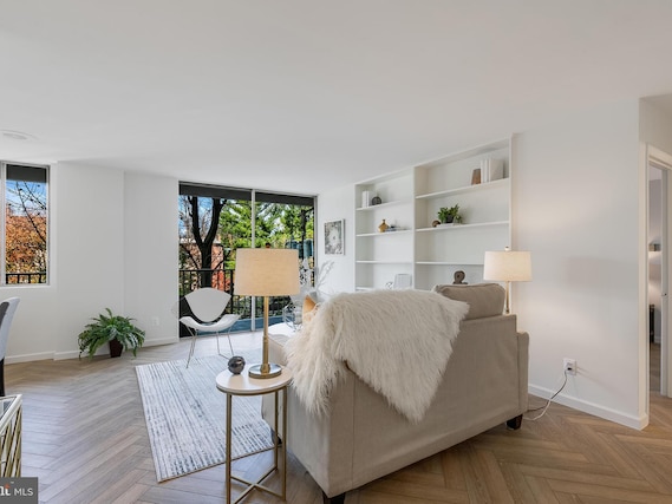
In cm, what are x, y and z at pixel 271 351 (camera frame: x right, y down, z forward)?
(-43, 65, 226)

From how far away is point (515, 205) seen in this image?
3232 mm

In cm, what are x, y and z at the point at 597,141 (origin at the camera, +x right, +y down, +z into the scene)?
(202, -86, 269)

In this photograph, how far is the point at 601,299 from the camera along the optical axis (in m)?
2.66

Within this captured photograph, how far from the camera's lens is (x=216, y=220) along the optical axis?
565cm

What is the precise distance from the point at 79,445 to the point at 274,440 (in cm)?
132

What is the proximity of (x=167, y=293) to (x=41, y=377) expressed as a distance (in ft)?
5.60

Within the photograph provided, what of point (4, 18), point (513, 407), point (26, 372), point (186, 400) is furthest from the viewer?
point (26, 372)

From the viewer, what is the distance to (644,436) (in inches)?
93.6

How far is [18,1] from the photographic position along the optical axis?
1537mm

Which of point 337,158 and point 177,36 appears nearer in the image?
point 177,36

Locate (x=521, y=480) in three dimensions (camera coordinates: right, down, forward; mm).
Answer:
(1006, 1244, 1887)

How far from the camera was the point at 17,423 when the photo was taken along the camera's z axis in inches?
54.3

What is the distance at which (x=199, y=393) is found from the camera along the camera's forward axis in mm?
3107

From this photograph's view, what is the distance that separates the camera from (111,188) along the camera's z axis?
14.8 feet

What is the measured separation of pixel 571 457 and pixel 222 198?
5.25 meters

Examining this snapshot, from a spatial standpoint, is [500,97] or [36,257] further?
[36,257]

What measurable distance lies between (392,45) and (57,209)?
4.39 meters

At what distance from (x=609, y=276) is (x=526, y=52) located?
177 centimetres

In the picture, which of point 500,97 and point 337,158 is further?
point 337,158

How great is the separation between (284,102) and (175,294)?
363 centimetres

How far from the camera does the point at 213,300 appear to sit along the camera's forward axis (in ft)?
14.2

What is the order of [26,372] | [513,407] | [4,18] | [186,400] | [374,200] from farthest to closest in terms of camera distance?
[374,200]
[26,372]
[186,400]
[513,407]
[4,18]
